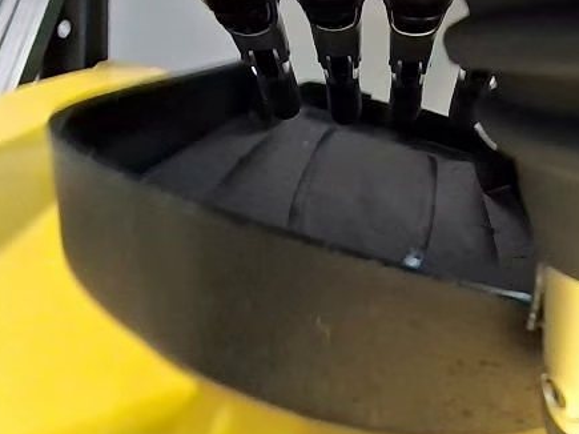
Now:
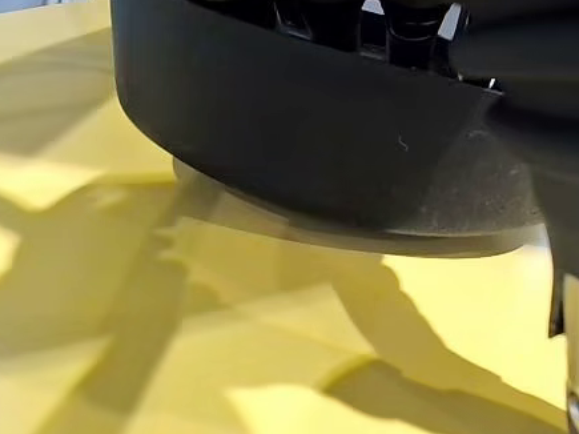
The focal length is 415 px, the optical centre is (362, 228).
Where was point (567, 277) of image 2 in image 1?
on the gripper
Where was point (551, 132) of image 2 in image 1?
on the gripper
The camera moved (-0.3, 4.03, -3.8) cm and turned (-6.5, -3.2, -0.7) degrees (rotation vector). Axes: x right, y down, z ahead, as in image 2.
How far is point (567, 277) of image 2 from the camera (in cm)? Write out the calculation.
In image 1: it moves with the camera, so can't triangulate
Depth ≈ 6.7 cm
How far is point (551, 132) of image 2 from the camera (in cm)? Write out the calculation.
In image 1: it moves with the camera, so can't triangulate
Depth ≈ 5.6 cm
